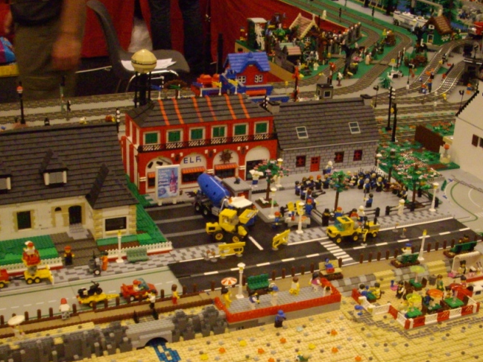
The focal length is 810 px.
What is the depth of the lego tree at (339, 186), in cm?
209.3
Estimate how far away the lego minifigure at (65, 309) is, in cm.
159.8
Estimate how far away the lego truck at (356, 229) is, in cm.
198.8
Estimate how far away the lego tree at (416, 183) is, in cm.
219.8
